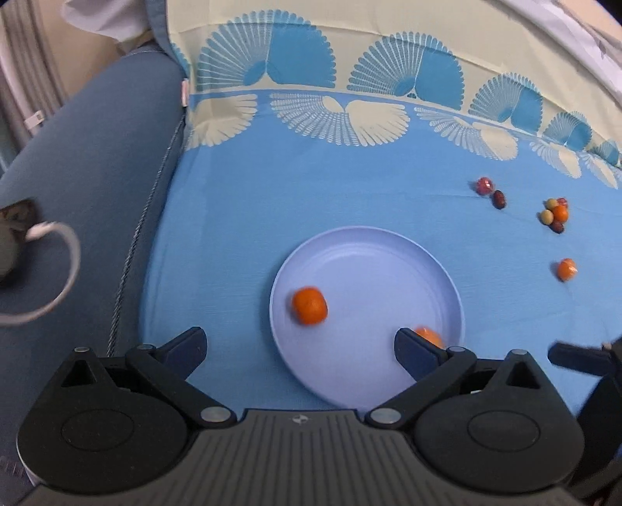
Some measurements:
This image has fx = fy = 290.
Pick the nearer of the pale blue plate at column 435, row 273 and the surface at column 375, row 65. The pale blue plate at column 435, row 273.
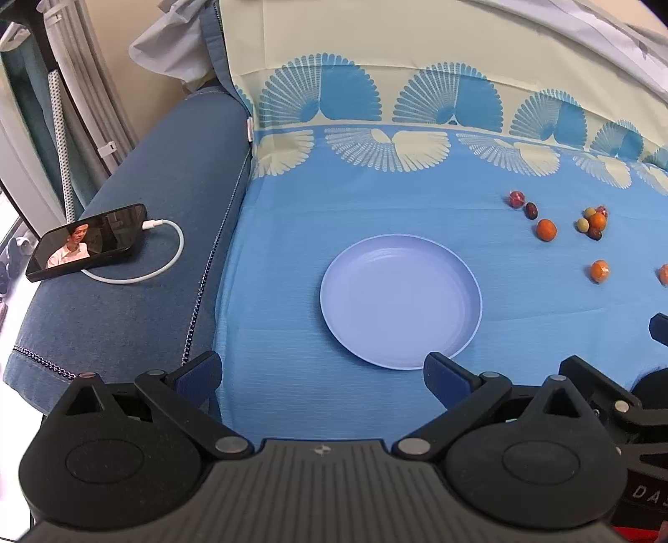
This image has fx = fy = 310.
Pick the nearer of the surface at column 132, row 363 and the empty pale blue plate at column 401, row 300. The surface at column 132, row 363.
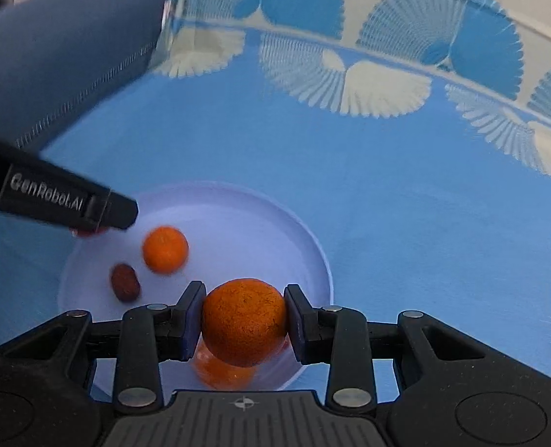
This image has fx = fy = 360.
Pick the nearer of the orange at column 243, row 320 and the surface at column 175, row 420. The surface at column 175, row 420.
